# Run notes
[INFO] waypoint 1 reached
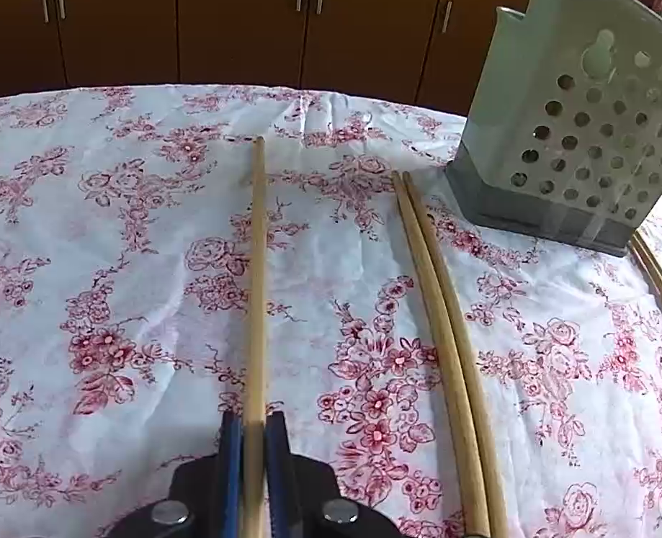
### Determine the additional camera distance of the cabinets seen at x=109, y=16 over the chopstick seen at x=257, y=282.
88.3 cm

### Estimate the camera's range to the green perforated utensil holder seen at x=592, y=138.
19.0 cm

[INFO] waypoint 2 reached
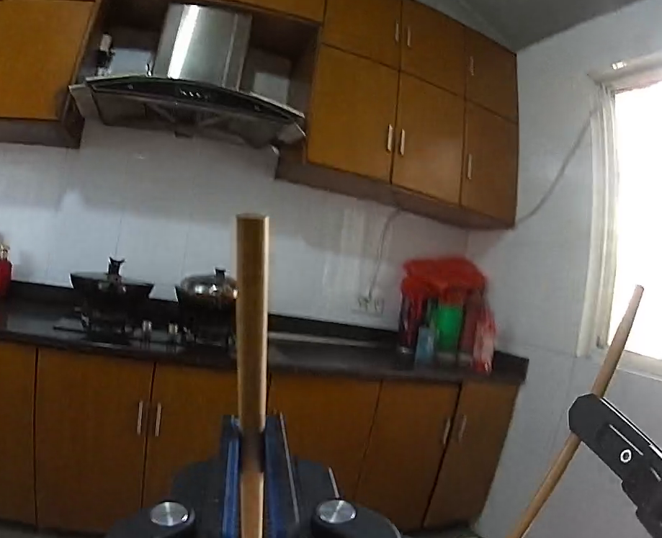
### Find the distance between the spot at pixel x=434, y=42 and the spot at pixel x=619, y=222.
115.9 cm

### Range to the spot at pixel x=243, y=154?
194.4 cm

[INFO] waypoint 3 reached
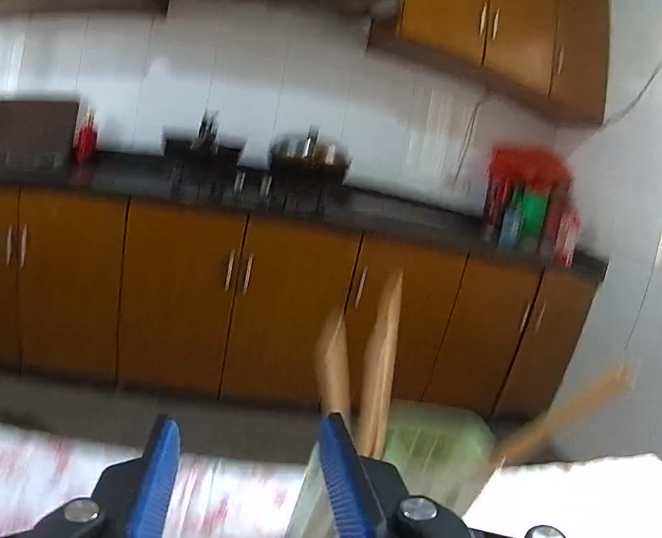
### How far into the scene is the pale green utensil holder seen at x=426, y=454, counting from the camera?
32.3 cm

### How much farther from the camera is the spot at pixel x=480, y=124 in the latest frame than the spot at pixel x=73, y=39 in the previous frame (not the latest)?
76.4 cm

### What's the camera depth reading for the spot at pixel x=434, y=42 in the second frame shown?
190.0 cm

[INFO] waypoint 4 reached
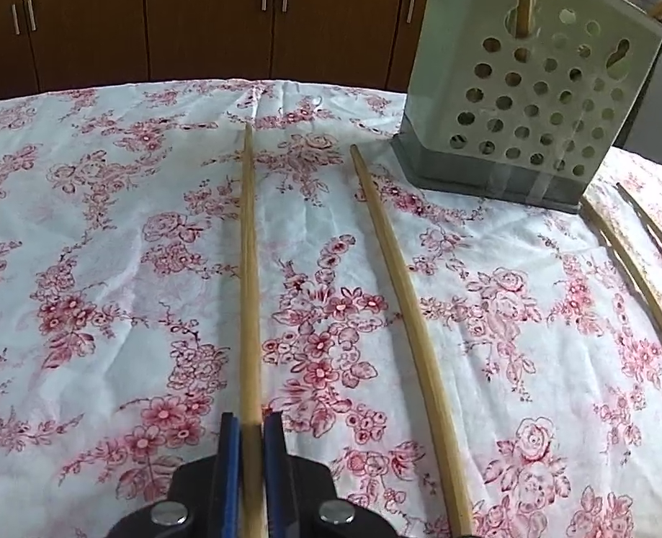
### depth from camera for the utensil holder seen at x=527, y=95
20.6 cm

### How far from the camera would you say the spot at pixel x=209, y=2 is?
109.6 cm

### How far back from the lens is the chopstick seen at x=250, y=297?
16.2 cm

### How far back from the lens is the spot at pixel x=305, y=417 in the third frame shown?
161.7 cm

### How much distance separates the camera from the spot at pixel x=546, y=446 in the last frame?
14.0 cm

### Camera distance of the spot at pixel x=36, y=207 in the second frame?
157.9 cm

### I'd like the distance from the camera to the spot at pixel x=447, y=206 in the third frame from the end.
199.6 cm

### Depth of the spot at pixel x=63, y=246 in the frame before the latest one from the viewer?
124.0 cm

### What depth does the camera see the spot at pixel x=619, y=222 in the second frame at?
165.5 cm

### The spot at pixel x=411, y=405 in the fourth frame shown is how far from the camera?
14.4 cm

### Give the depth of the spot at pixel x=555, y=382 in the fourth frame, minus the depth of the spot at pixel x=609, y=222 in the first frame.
-6.9 cm

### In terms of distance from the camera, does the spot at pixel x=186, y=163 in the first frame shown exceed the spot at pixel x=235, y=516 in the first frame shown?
Yes

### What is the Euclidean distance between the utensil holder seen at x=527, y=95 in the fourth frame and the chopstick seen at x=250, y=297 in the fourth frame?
17.6 cm

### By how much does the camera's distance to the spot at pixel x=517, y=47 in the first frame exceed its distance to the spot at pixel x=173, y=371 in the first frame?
4.2 cm

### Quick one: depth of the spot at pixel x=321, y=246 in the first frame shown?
19.1 cm

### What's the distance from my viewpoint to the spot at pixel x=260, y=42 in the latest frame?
122.0 cm

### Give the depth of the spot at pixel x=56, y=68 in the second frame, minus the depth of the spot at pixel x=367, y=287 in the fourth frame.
109.5 cm

